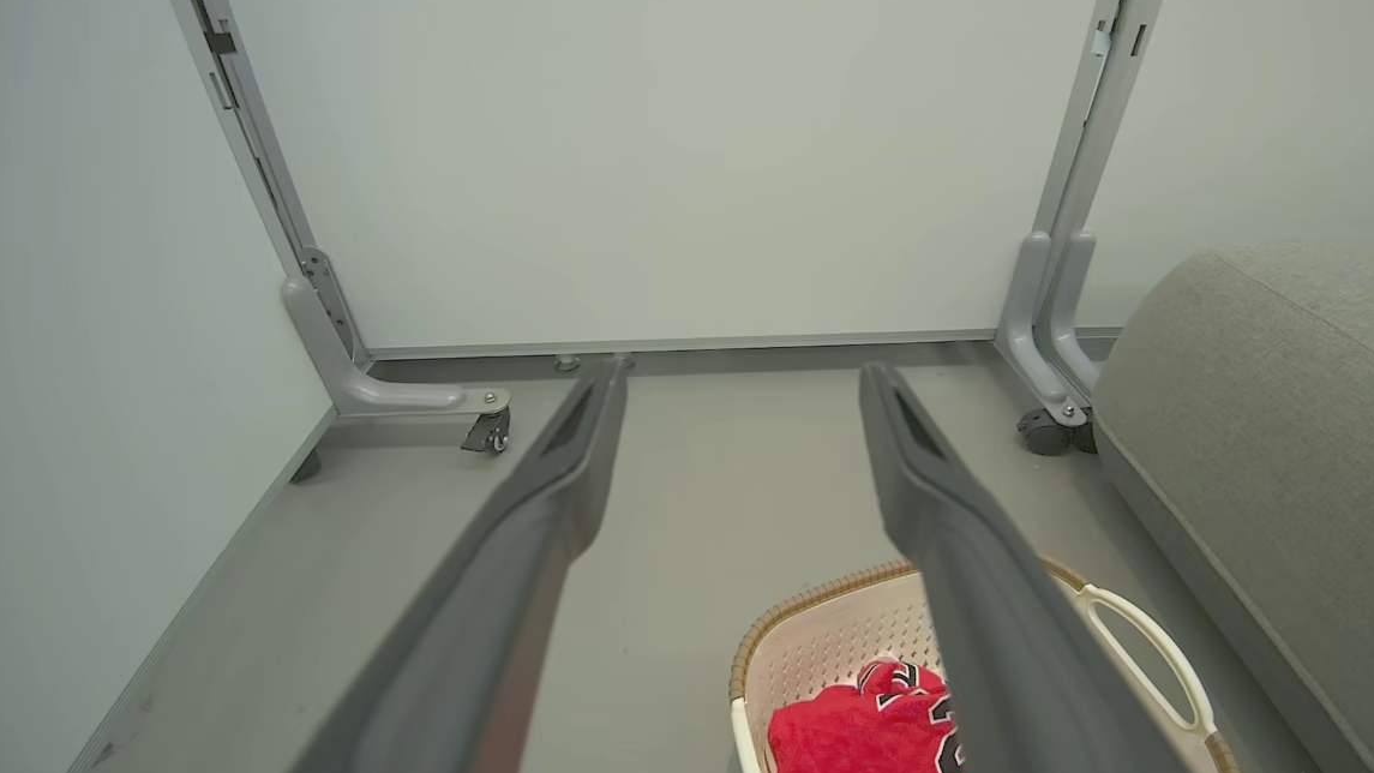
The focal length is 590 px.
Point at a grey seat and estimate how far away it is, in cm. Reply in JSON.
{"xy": [1293, 399], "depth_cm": 44.5}
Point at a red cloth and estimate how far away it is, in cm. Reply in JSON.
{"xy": [865, 741], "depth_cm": 41.6}
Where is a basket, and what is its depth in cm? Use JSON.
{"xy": [850, 621], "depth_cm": 47.2}
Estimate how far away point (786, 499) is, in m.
0.721
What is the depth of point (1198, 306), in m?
0.547
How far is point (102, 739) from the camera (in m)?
0.410
